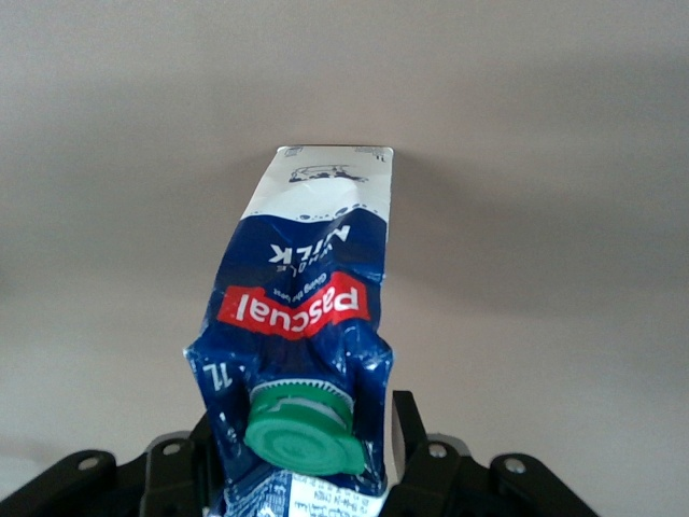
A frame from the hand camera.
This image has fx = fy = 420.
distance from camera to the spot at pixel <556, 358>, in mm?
330 mm

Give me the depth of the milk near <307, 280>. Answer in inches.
5.7 in

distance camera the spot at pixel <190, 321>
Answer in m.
0.376 m

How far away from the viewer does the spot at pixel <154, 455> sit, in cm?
11.2 cm

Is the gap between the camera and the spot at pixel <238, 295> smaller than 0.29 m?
yes

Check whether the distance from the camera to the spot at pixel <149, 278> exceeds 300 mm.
yes

